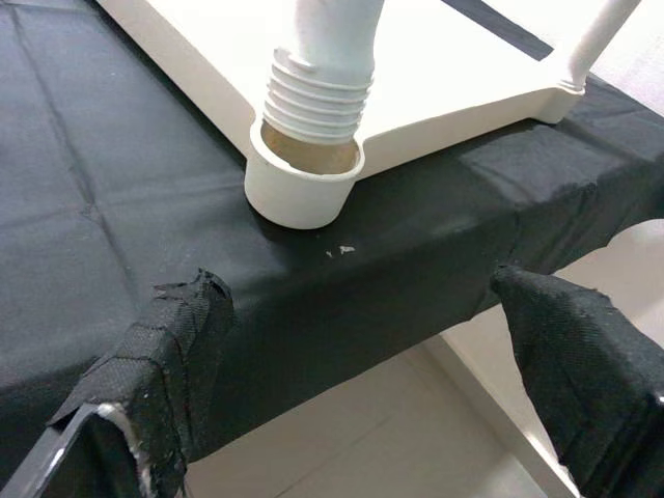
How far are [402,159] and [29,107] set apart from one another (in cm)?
22.6

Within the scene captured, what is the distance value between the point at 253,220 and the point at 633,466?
191mm

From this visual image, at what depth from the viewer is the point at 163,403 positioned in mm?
69

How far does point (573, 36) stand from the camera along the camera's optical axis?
354 millimetres

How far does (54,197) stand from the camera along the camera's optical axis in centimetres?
20.5

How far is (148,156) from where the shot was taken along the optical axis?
0.241 metres

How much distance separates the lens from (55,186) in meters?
0.210

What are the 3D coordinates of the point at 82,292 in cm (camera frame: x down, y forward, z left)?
(1.8, 17.5, 10.6)

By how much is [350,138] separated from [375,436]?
0.772 metres

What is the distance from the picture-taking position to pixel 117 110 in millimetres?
261

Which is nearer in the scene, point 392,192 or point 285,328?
point 285,328

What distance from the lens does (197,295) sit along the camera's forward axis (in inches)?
3.33

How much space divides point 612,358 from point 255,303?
0.495ft

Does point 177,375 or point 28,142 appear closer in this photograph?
point 177,375

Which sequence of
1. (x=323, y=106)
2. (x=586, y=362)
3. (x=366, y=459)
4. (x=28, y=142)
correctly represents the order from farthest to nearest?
(x=366, y=459) > (x=28, y=142) > (x=323, y=106) > (x=586, y=362)

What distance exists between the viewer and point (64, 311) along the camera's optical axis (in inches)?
6.62

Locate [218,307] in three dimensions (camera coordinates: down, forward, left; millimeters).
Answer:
(13, 92, 26)

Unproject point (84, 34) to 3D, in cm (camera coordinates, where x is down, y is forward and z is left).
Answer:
(-15.7, 30.6, 18.4)

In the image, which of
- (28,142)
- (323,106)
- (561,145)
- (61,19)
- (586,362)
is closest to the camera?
(586,362)

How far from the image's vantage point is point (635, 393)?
0.203ft

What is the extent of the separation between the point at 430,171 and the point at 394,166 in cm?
3.1

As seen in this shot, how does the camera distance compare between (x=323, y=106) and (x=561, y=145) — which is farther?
(x=561, y=145)

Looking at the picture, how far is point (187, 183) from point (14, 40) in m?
0.171
